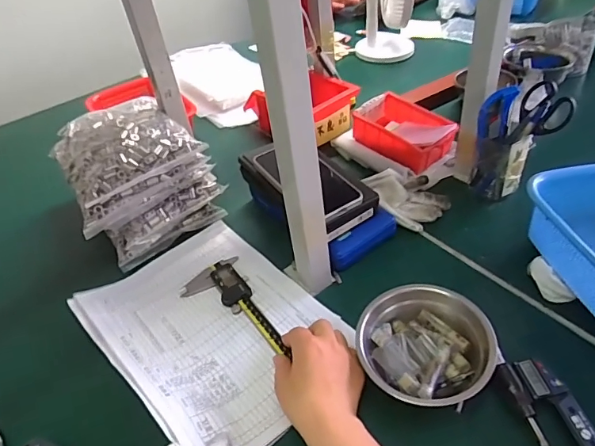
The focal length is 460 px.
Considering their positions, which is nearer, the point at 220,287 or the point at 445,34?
the point at 220,287

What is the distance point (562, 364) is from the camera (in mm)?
471

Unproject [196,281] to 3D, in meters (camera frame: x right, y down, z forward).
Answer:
(-0.125, 0.072, 0.577)

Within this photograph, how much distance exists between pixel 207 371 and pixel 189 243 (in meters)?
0.199

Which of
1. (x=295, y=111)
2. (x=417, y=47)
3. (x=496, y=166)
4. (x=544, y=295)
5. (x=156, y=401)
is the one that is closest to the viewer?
(x=295, y=111)

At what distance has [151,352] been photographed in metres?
0.505

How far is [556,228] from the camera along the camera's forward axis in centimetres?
46.3

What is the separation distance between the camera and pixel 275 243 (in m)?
0.620

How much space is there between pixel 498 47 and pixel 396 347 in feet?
1.194

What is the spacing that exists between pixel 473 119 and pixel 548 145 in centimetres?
72.7

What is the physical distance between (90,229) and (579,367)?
56.1cm

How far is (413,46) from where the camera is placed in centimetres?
98.1

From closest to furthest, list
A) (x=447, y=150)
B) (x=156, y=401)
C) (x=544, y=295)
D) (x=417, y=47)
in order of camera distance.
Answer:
(x=156, y=401) → (x=544, y=295) → (x=447, y=150) → (x=417, y=47)

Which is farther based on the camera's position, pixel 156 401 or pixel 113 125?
pixel 113 125

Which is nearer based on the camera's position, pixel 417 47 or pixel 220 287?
pixel 220 287

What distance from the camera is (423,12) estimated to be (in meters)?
1.158

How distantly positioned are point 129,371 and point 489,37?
53.3 cm

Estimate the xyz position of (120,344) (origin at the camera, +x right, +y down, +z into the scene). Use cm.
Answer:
(-19.0, 13.0, 50.7)

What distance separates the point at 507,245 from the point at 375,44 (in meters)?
0.613

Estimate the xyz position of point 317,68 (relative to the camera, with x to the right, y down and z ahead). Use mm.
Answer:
(35, -277, 811)

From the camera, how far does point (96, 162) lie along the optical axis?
1.866 feet

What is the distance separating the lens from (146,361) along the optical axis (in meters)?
0.492

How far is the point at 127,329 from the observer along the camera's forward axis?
1.736 ft
